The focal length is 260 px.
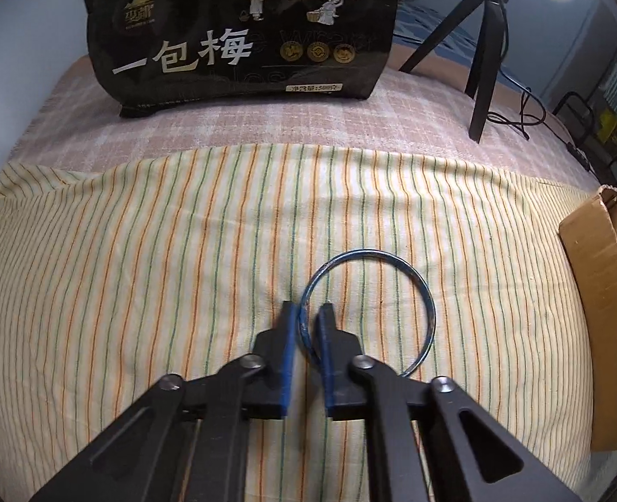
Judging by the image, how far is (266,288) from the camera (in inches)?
4.75

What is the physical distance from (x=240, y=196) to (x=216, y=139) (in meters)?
0.055

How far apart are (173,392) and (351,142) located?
17.4cm

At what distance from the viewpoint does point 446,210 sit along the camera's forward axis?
15.2 cm

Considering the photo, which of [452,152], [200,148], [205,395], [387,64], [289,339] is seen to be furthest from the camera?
[387,64]

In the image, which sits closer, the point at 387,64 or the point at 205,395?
the point at 205,395

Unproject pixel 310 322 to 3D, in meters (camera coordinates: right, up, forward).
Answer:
(0.001, -0.033, 0.117)

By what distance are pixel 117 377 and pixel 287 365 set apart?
0.286ft

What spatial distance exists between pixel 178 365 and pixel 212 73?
193mm

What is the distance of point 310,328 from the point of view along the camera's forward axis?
116 mm

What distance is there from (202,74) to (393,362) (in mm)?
224

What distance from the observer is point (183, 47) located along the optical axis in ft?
0.429

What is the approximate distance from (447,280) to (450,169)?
0.087 metres

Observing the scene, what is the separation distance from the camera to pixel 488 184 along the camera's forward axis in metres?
0.167

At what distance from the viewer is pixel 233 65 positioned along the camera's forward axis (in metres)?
0.153

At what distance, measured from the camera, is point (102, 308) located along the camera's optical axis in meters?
0.103

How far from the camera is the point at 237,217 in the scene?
133 millimetres

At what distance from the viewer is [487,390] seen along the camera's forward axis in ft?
0.348

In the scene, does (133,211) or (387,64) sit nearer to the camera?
(133,211)

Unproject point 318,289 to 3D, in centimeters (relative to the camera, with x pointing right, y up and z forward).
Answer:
(0.5, -1.8, 12.4)

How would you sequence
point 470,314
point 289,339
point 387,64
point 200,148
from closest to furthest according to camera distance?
point 289,339
point 470,314
point 200,148
point 387,64

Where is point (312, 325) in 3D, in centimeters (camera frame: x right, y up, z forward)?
(0.2, -3.4, 11.7)

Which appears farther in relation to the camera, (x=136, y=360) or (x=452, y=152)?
(x=452, y=152)
